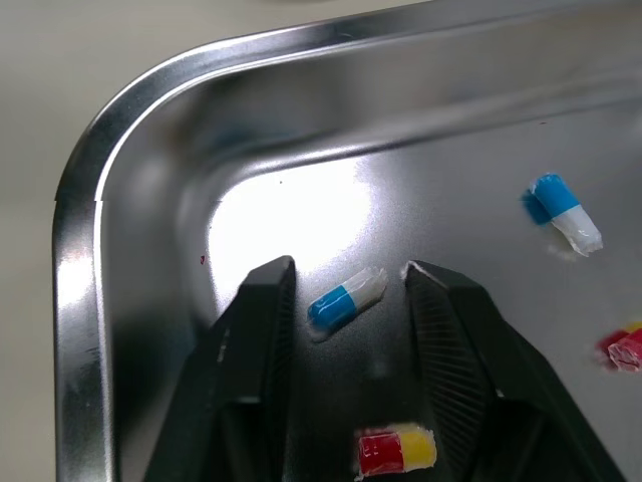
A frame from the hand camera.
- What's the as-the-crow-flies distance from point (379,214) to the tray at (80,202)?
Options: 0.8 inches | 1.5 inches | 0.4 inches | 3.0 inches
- 3.0 inches
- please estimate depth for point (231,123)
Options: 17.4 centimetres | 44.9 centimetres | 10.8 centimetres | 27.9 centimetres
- 10.8 centimetres
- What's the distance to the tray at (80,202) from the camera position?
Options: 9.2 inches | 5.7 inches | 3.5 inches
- 3.5 inches
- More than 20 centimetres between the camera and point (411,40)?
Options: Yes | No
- No
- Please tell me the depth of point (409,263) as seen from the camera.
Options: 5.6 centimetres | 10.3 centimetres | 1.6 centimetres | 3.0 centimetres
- 10.3 centimetres
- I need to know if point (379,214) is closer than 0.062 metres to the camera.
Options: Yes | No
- No
